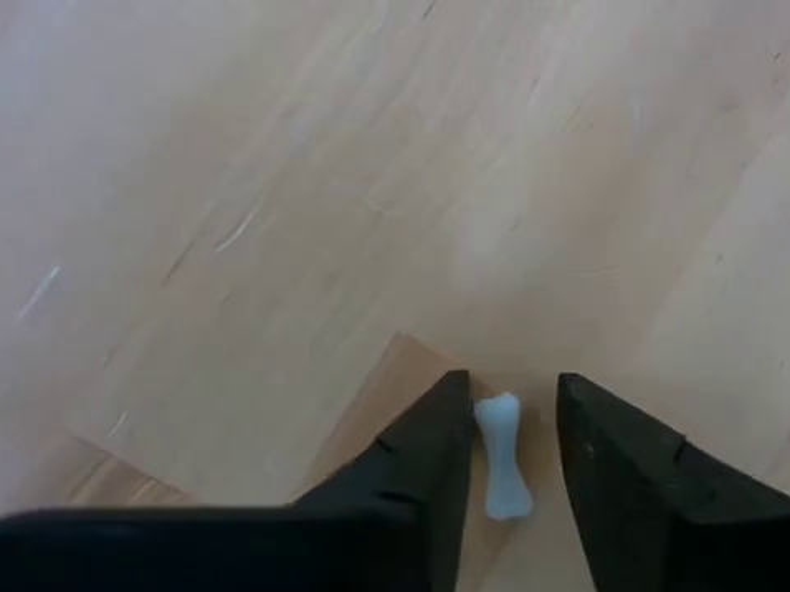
So how far away from us is the small white bone in this picture? Roughly is fine.
It's roughly 4 in from the lens.
